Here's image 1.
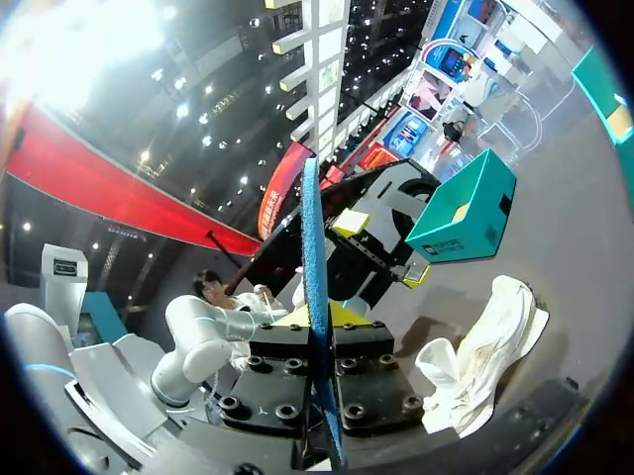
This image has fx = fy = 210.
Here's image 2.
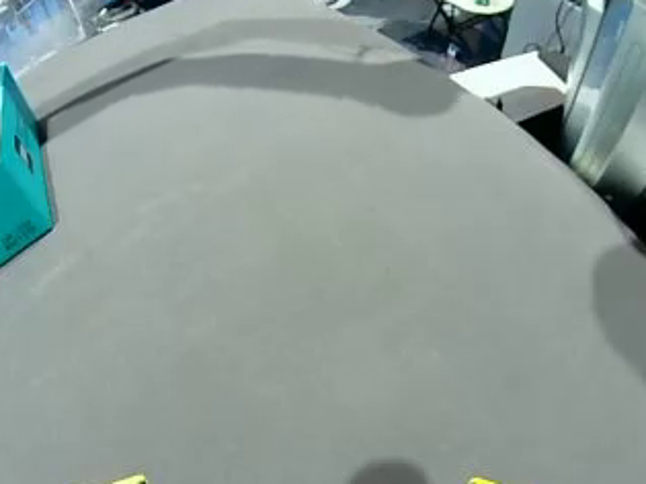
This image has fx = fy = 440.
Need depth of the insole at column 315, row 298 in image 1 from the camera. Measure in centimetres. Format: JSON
{"answer_cm": 9}

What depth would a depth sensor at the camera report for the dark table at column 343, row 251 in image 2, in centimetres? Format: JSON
{"answer_cm": 44}

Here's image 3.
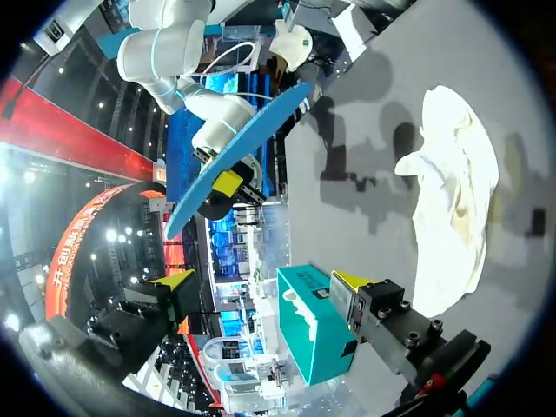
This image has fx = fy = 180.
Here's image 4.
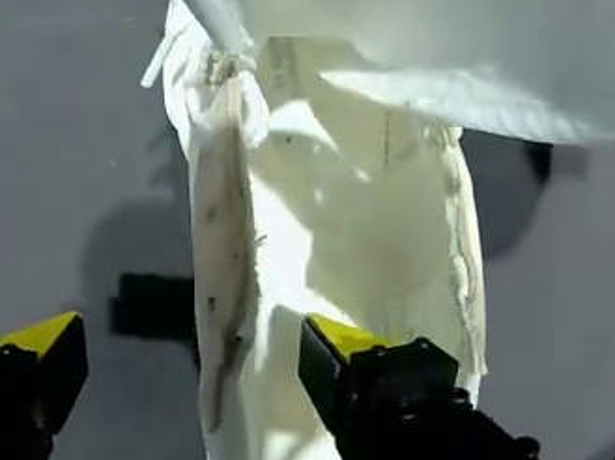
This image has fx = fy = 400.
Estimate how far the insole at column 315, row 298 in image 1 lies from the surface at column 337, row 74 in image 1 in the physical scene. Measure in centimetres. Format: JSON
{"answer_cm": 796}

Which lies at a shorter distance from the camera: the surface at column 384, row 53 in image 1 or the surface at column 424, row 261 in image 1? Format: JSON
{"answer": "surface at column 424, row 261 in image 1"}

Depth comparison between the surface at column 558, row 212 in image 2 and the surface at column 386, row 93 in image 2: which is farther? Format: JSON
{"answer": "surface at column 386, row 93 in image 2"}

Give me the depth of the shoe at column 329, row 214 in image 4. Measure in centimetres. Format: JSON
{"answer_cm": 16}

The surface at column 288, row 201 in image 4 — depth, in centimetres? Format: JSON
{"answer_cm": 15}

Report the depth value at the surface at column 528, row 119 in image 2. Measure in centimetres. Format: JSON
{"answer_cm": 93}

